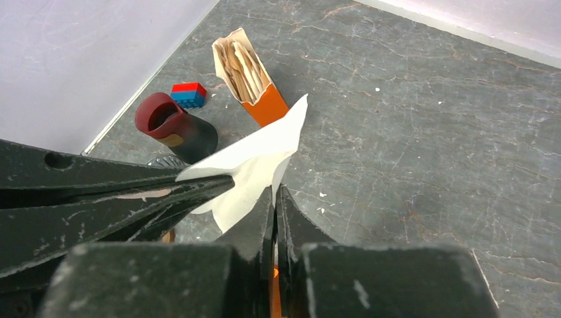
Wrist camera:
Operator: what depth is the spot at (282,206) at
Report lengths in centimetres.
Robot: 11.1 centimetres
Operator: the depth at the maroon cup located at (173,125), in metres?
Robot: 0.450 metres
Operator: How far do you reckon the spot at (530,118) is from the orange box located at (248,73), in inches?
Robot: 16.1 inches
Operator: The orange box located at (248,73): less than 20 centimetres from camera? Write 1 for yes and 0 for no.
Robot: 0
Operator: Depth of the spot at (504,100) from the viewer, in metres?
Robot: 0.417 metres
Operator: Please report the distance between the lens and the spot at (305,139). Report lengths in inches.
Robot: 19.6 inches
